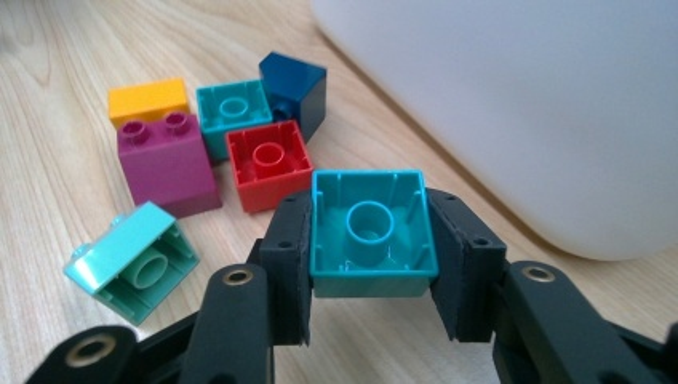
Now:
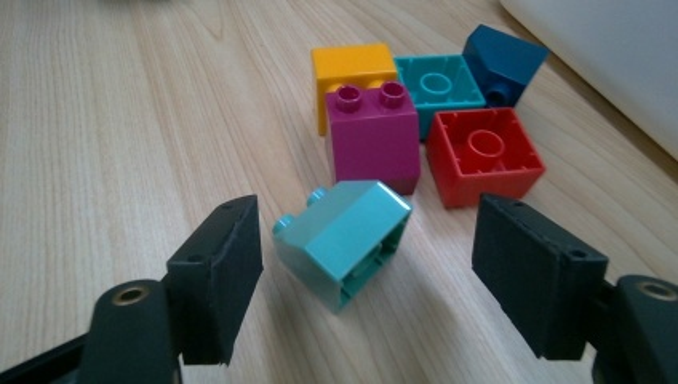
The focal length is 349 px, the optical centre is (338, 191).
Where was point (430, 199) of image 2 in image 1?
[237, 208]
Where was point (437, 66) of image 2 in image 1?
[236, 91]
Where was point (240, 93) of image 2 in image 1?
[63, 136]
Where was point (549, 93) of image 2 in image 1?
[355, 102]
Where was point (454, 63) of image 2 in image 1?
[252, 87]
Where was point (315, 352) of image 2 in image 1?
hidden
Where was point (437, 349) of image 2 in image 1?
hidden
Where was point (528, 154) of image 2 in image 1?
[302, 158]
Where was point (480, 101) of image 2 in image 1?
[268, 118]
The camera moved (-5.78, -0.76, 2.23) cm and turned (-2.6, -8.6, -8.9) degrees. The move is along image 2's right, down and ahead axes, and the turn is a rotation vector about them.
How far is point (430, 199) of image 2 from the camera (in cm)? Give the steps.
Same point in image 1: (237, 208)
Lens distortion: small
With the camera's turn undone = (237, 208) rotated by (2.6, 8.6, 8.9) degrees = (291, 181)
Shift in x = 291 - 430 = -139 px
Pixels from centre = 291 - 338 = -47 px
Depth = (focal length * move right - pixels from centre * move ahead) / shift = (349 * (-5.78) - (-47) * 2.23) / (-139) = (-2017.22 - (-104.81)) / (-139) = -1912.41 / (-139) = 13.8 cm
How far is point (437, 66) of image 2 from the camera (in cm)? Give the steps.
Same point in image 1: (236, 91)
Lens distortion: small
With the camera's turn undone = (236, 91) rotated by (2.6, 8.6, 8.9) degrees = (307, 66)
Shift in x = 307 - 437 = -130 px
Pixels from centre = 307 - 338 = -31 px
Depth = (focal length * move right - pixels from centre * move ahead) / shift = (349 * (-5.78) - (-31) * 2.23) / (-130) = (-2017.22 - (-69.13)) / (-130) = -1948.09 / (-130) = 15.0 cm
